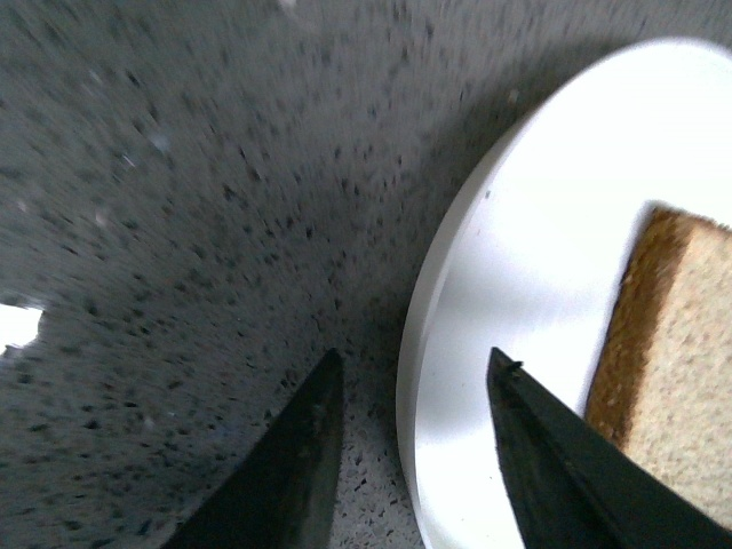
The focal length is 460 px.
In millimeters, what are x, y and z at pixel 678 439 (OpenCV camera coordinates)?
(105, 53, 152)

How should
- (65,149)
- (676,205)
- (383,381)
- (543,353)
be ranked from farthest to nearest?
(676,205)
(543,353)
(383,381)
(65,149)

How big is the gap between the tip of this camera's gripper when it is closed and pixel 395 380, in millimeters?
21

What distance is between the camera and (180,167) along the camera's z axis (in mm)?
90

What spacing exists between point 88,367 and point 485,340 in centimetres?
9.5

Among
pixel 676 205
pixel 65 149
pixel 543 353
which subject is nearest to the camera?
pixel 65 149

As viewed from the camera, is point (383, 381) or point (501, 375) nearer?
point (501, 375)

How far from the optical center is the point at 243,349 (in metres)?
0.10

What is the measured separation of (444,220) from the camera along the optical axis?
0.12 metres

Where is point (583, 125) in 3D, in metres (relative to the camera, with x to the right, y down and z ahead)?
(0.063, -0.045, 0.131)

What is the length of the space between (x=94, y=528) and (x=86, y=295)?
0.154ft

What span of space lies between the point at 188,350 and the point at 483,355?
0.254ft

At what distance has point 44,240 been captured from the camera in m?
0.08

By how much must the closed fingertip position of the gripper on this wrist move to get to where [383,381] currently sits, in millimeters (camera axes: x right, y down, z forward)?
(-6, 8, 17)

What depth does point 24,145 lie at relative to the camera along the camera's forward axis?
0.08 m

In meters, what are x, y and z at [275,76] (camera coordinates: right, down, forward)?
(-0.019, -0.044, 0.097)

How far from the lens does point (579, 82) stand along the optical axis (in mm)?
123

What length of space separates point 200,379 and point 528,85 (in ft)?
0.39

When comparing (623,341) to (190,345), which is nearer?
(190,345)

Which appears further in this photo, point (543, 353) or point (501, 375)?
point (543, 353)

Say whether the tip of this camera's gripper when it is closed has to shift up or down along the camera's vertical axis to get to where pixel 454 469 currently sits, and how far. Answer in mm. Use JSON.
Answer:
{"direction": "down", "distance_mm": 35}

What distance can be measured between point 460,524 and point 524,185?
9.9cm

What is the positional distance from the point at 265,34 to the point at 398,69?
1.30 inches

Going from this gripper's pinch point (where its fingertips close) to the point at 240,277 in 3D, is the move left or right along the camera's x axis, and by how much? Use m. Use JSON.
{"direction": "left", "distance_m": 0.037}

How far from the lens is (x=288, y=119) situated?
3.91 inches

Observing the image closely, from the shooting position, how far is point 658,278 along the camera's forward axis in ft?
0.47

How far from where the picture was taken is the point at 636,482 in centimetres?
6.3
